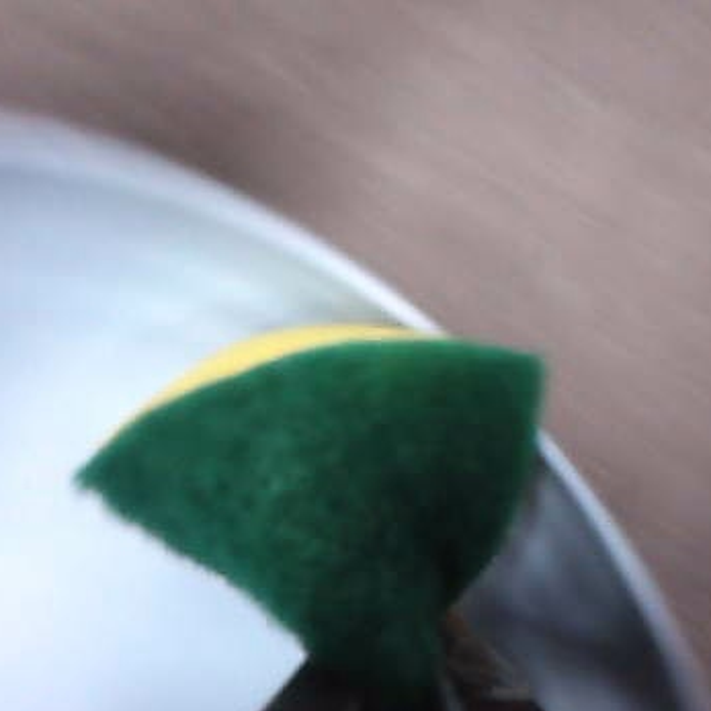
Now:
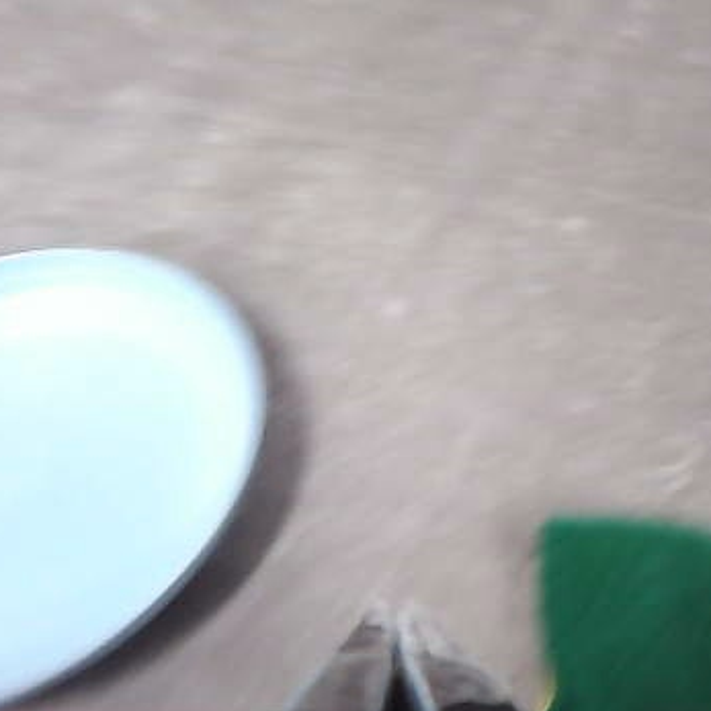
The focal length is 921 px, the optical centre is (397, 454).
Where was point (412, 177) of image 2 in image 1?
[604, 98]
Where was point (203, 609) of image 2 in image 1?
hidden
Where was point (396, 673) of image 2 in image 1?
on the gripper
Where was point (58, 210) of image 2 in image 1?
[122, 47]
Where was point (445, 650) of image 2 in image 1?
on the gripper
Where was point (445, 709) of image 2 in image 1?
on the gripper
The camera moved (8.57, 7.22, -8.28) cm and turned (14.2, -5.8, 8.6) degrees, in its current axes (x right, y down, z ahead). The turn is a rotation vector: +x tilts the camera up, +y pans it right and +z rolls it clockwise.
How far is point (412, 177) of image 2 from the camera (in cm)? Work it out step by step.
In image 1: (604, 98)
Lens distortion: small
With the camera's turn undone = (604, 98) rotated by (-14.2, 5.8, -8.6) degrees = (650, 304)
Shift in x = 650 - 412 = 238 px
Pixels from centre = 650 - 397 = 253 px
Depth = (focal length · move right - pixels from centre · move ahead) / shift = (921 · 8.57 - 253 · (-8.28)) / 238 = (7892.97 - (-2094.84)) / 238 = 9987.81 / 238 = 42.0 cm
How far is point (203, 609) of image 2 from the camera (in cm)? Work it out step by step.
In image 1: hidden, so can't triangulate
Depth ≈ 30.6 cm
